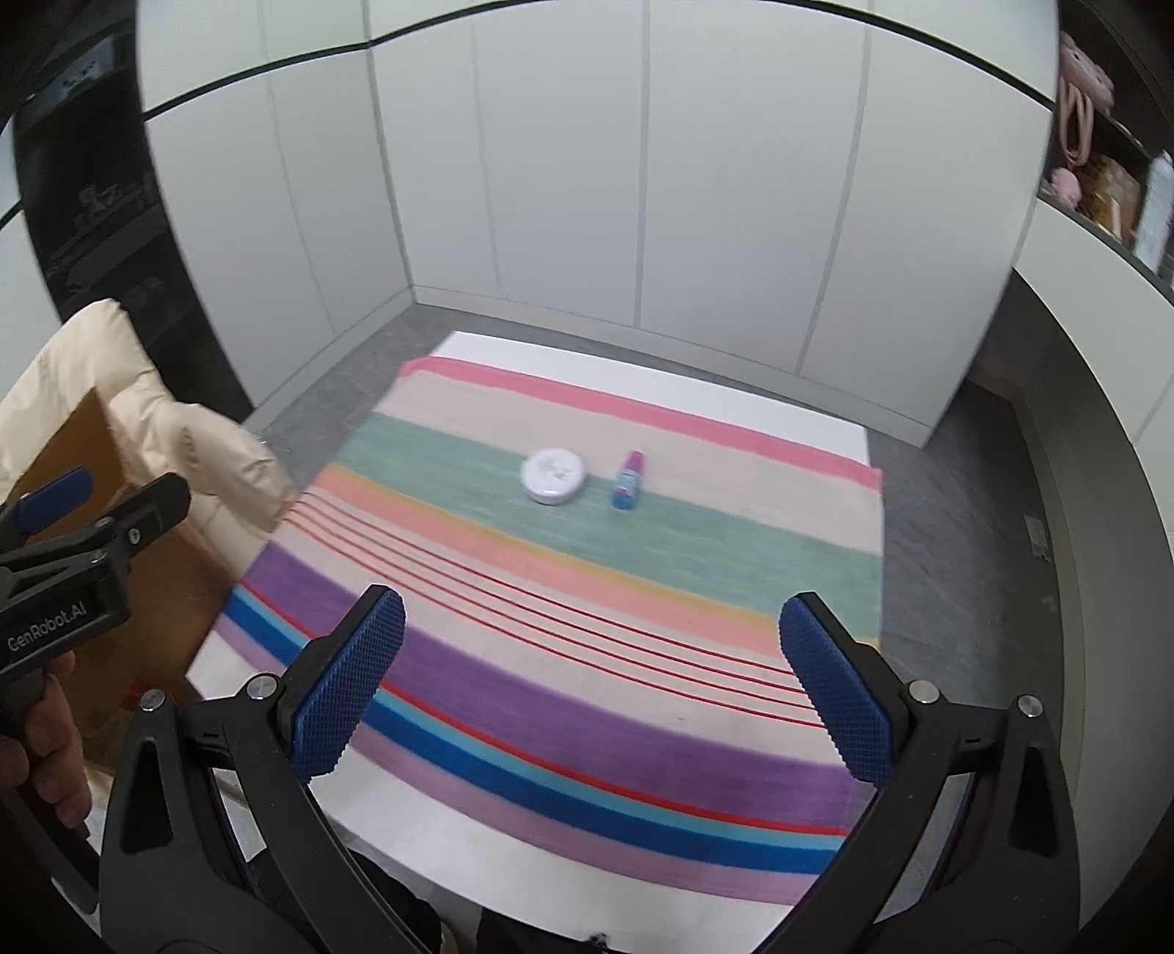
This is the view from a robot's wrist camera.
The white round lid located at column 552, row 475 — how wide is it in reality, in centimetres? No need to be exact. Around 6 centimetres.
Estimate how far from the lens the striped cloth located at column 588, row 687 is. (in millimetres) Around 290 millimetres.
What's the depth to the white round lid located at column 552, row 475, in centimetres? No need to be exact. Around 40 centimetres.
